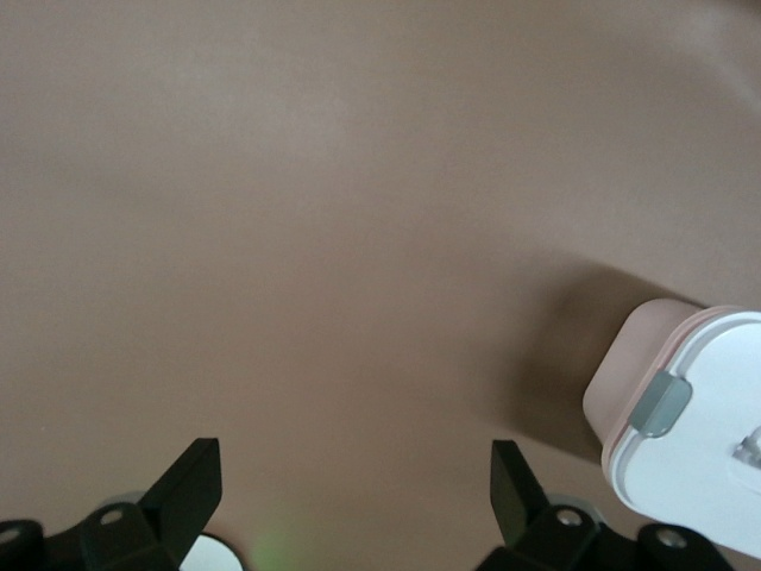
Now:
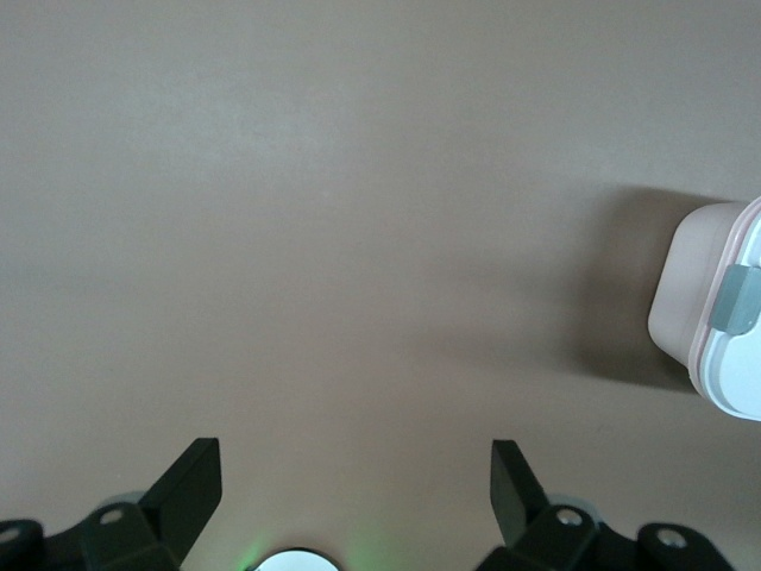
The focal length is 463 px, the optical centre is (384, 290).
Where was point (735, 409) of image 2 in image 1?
[633, 503]
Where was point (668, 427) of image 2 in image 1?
[581, 495]
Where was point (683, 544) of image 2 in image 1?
on the gripper
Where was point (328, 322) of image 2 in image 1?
[277, 327]
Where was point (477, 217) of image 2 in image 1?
[442, 258]
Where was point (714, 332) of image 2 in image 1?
[630, 429]
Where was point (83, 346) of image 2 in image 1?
[31, 297]
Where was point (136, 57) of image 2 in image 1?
[136, 25]
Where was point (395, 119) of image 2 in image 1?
[382, 146]
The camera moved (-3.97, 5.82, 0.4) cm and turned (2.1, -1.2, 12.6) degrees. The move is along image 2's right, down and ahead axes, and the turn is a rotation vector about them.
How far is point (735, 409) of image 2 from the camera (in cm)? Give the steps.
In image 1: (633, 503)
Lens distortion: small
Corrected for the turn = (633, 503) rotated by (-2.1, 1.2, -12.6) degrees = (693, 464)
Parallax in y = 464 - 409 = 55 px
Pixels from centre = 464 - 290 = 174 px
Depth = (focal length · move down - pixels from centre · move ahead) / parallax = (463 · 5.82 - 174 · 0.4) / 55 = (2694.66 - 69.6) / 55 = 2625.06 / 55 = 47.7 cm
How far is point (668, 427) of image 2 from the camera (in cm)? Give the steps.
In image 1: (581, 495)
Lens distortion: small
Corrected for the turn = (581, 495) rotated by (-2.1, 1.2, -12.6) degrees = (639, 467)
Parallax in y = 467 - 427 = 40 px
Pixels from centre = 467 - 290 = 177 px
Depth = (focal length · move down - pixels from centre · move ahead) / parallax = (463 · 5.82 - 177 · 0.4) / 40 = (2694.66 - 70.8) / 40 = 2623.86 / 40 = 65.6 cm
